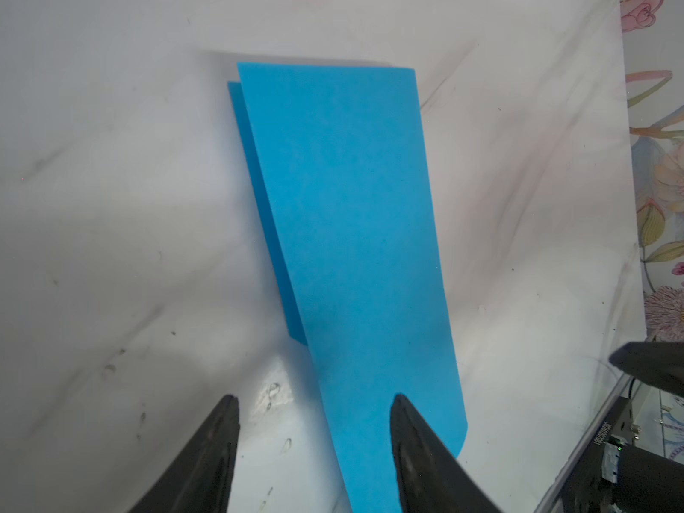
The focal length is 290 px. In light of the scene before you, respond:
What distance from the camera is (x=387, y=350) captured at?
141mm

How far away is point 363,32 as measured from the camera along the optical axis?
0.148 m

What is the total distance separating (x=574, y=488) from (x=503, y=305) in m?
0.207

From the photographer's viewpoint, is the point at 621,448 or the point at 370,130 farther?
the point at 621,448

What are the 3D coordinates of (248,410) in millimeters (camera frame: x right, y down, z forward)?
(-38, 57, 112)

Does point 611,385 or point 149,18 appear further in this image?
point 611,385

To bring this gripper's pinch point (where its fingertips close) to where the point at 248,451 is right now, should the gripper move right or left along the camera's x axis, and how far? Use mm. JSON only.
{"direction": "left", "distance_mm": 27}

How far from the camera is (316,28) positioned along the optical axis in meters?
0.130

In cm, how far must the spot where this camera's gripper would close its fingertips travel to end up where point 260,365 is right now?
3.2

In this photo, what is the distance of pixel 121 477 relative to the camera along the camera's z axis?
0.086 m

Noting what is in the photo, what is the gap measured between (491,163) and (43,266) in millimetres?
257

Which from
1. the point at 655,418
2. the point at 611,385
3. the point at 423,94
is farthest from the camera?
the point at 655,418

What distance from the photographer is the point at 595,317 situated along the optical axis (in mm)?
363

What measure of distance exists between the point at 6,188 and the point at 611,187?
56.2cm

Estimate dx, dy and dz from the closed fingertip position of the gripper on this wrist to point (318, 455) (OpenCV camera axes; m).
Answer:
(-0.001, 0.035, 0.037)

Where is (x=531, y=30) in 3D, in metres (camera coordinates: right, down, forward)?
(0.169, -0.191, 0.271)

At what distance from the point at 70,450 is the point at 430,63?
0.238 meters

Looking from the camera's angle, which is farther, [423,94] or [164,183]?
[423,94]

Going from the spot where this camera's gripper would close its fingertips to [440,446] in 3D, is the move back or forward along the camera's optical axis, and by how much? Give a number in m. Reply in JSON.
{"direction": "back", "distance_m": 0.020}

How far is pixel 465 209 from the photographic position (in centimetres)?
20.3

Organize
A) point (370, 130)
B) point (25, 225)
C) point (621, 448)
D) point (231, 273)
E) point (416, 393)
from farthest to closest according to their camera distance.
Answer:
1. point (621, 448)
2. point (416, 393)
3. point (370, 130)
4. point (231, 273)
5. point (25, 225)

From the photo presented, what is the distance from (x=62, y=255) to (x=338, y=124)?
0.104m

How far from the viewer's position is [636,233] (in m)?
0.481

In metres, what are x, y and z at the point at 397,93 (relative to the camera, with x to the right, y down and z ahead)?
(0.026, -0.074, 0.141)

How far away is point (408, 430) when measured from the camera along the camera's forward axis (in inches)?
3.28

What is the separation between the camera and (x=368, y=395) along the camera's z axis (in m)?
0.132

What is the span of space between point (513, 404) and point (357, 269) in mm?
200
